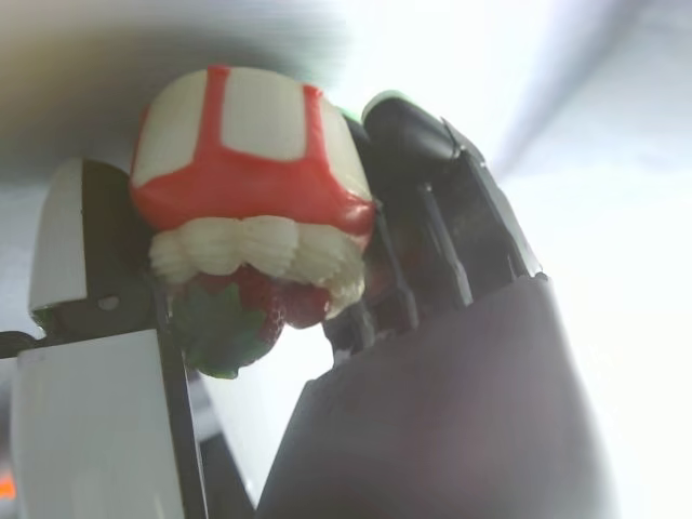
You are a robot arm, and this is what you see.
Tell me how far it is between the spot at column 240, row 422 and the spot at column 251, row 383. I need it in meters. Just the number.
0.020
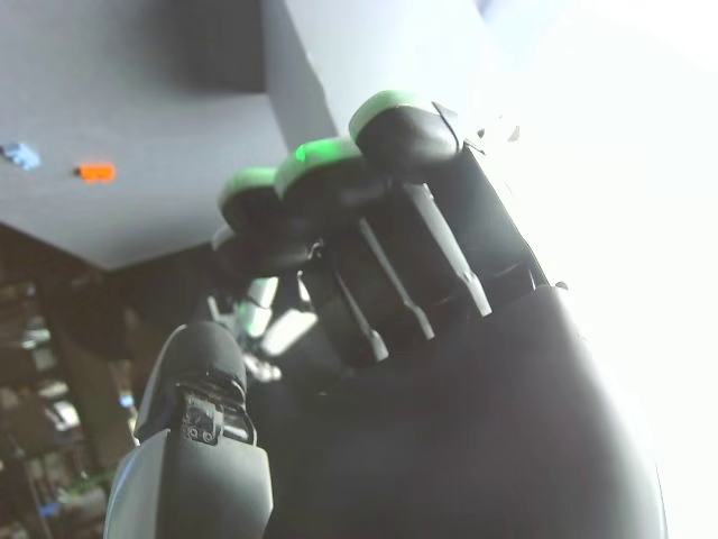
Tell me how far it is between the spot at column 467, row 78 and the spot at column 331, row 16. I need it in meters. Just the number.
0.104
